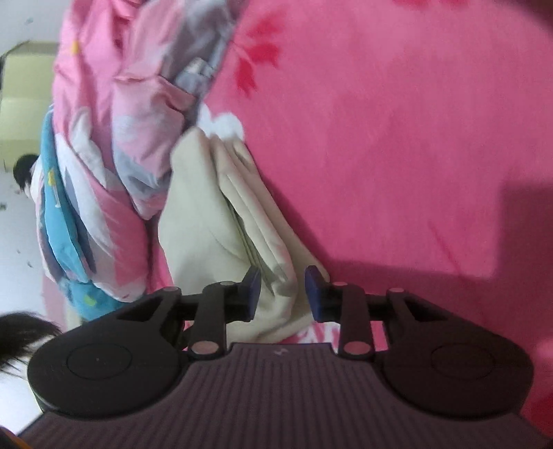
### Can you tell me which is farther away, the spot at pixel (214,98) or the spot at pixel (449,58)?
The spot at pixel (214,98).

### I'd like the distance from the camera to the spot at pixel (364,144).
0.179 m.

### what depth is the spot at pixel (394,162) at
0.160 m.

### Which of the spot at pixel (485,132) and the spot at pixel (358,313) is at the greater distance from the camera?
The spot at pixel (485,132).

